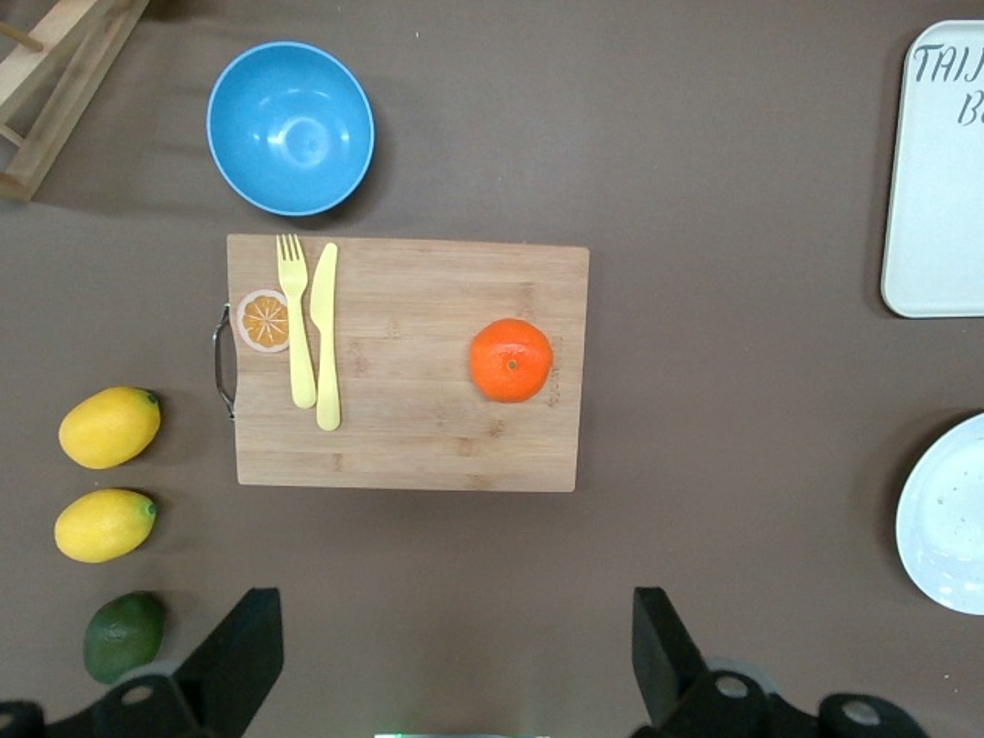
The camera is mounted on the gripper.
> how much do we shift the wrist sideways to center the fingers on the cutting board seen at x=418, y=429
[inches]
Left: 2.6 inches.
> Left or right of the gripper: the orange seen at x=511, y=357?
Right.
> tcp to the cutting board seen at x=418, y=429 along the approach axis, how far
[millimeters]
Around 403 millimeters.
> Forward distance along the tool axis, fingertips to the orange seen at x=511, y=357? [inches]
Around 13.5 inches.
